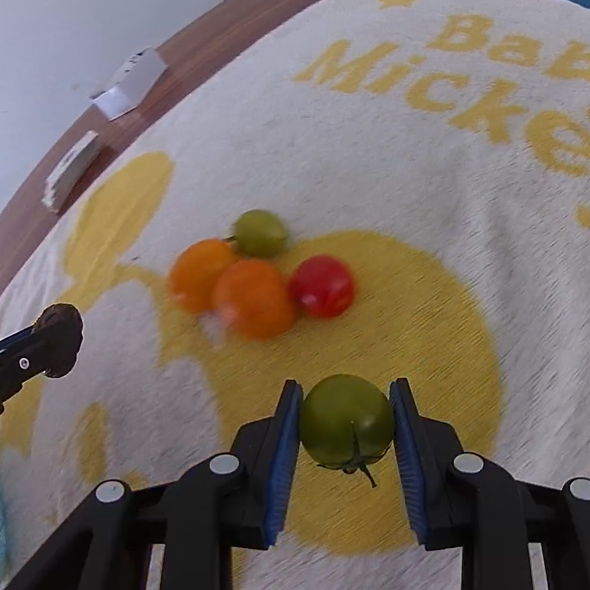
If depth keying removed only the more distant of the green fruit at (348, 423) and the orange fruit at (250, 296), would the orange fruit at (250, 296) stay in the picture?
no
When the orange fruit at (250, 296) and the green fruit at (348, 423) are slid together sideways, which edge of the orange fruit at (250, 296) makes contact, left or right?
right
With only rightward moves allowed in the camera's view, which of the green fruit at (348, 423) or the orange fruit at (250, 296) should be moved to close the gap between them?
the orange fruit
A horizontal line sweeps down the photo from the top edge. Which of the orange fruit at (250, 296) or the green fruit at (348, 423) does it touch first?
the orange fruit
